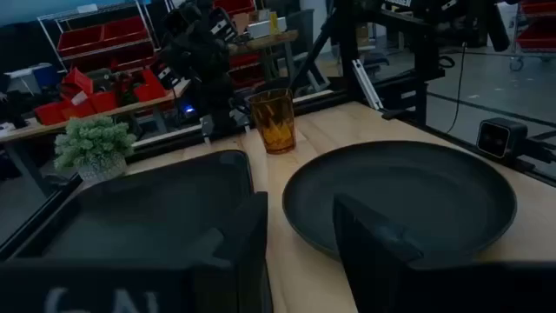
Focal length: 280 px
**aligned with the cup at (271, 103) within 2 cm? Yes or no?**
No

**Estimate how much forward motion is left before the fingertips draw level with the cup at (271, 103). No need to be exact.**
16 in

